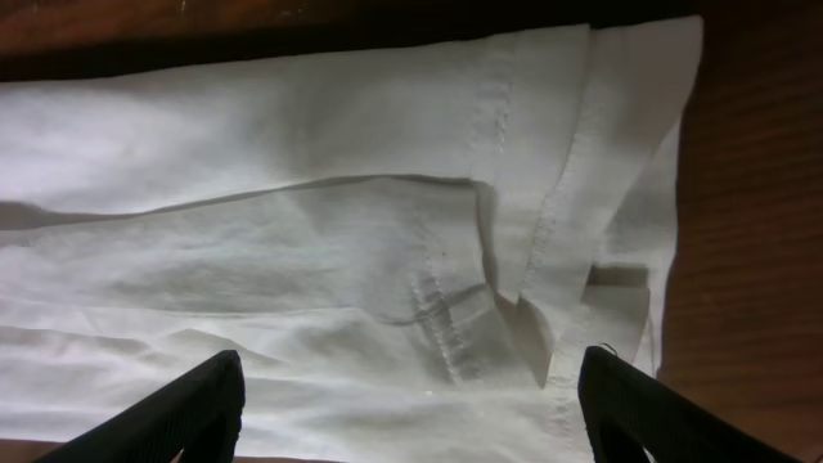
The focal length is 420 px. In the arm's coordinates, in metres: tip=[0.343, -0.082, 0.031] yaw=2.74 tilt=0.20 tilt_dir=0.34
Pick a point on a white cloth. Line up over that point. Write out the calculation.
White cloth: at (332, 212)
Spot straight below the gripper: (416, 331)
Gap right in the picture ≈ -0.024 m
Gap up in the picture ≈ 0.028 m
Picture right, in the arm's axes = (cos(yaw), sin(yaw)) = (cos(2.74), sin(2.74)) = (-0.920, 0.391)
Picture up, in the arm's axes = (-sin(yaw), cos(yaw)) = (-0.391, -0.920)
Move = gap right · picture right + gap up · picture up = -0.024 · (-0.920, 0.391) + 0.028 · (-0.391, -0.920) = (0.011, -0.035) m
Goal = tip + move = (0.343, -0.082) + (0.011, -0.035) = (0.354, -0.117) m
Distance to move = √(0.011² + (-0.035)²) = 0.037 m
Lined up before the move (within 0.02 m)? 0.037 ≥ 0.02, so no
